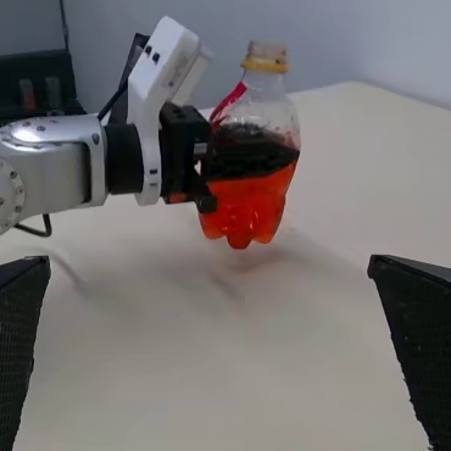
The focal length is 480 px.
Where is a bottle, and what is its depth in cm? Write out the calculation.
Location: (251, 152)
Endpoints: (211, 138), (299, 154)
Size in pixels = sqrt((299 - 211)**2 + (154 - 138)**2) = 89 px
True size ~ 6.3 cm
Depth = focal length * true size / size in pixels = 480 * 6.3 / 89 = 34.0 cm
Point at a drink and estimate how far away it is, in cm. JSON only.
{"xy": [246, 206], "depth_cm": 34.2}
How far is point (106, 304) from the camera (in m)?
0.350
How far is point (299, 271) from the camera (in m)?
0.370
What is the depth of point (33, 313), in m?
0.093
